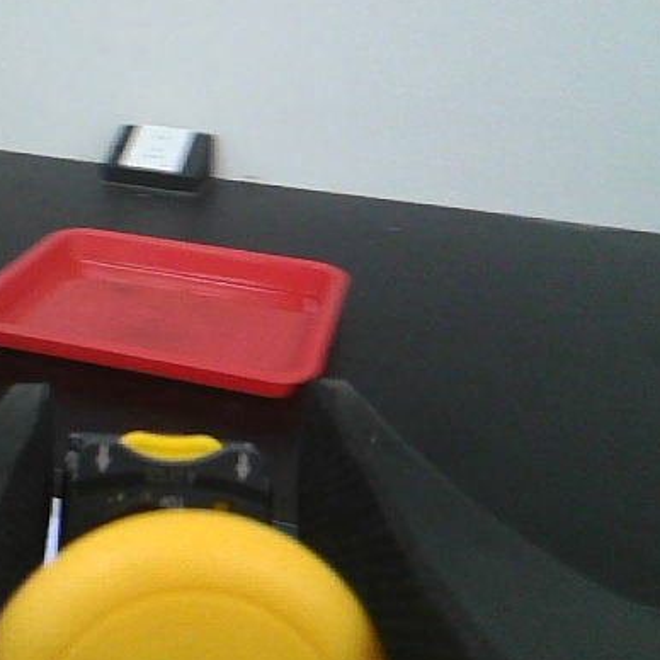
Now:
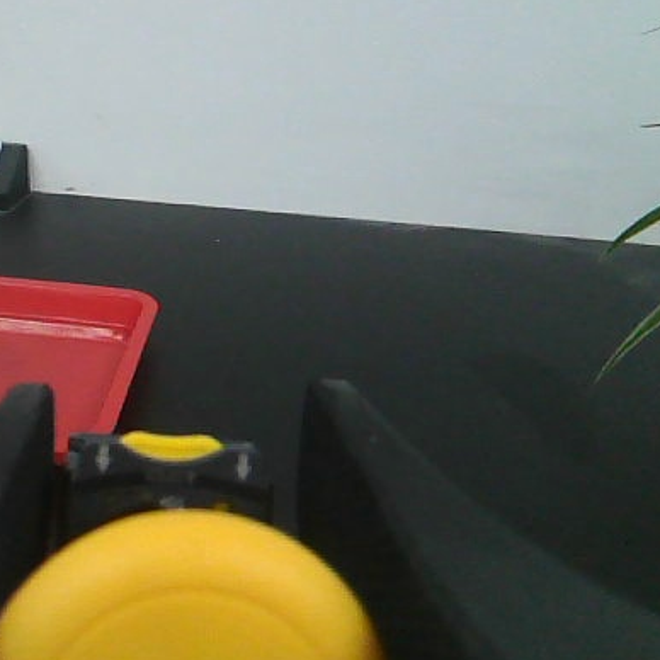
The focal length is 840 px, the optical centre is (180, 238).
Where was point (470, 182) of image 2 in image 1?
[650, 186]
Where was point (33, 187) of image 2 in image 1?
[214, 174]
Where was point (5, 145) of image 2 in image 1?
[196, 134]
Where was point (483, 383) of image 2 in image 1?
out of view
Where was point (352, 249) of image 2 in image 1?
[526, 243]
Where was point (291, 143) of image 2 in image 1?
[468, 141]
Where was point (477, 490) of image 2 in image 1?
[654, 453]
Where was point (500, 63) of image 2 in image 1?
out of view
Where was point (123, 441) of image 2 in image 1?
on the gripper
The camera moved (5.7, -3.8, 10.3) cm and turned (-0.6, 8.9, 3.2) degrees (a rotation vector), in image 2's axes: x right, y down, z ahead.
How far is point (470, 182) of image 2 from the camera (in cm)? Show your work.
Same point in image 1: (650, 186)
Lens distortion: small
Without the rotation = (650, 186) rotated by (0.6, -8.9, -3.2) degrees = (488, 160)
Disparity in y = 160 - 182 = -22 px
Pixels from centre = 160 - 238 = -78 px
Depth = (focal length * move down - pixels from centre * move ahead) / disparity = (840 * (-3.8) - (-78) * 10.3) / (-22) = (-3192 - (-803.4)) / (-22) = -2388.6 / (-22) = 108.6 cm
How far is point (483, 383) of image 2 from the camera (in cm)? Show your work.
Same point in image 1: out of view, so can't triangulate
Depth ~ 73.9 cm
